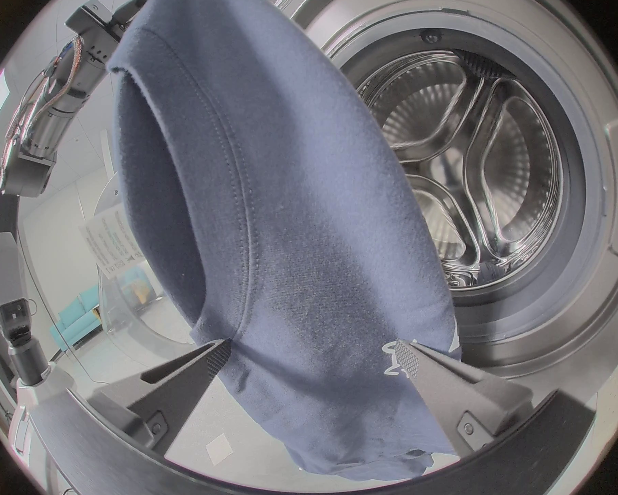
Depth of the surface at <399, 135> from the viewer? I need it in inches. 13.5 in
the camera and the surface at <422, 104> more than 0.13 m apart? yep
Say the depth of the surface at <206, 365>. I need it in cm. 7.0 cm
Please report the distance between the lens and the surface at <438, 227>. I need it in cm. 37.8 cm
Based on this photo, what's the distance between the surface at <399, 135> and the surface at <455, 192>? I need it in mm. 180 mm
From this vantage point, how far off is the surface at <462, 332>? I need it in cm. 14.2 cm
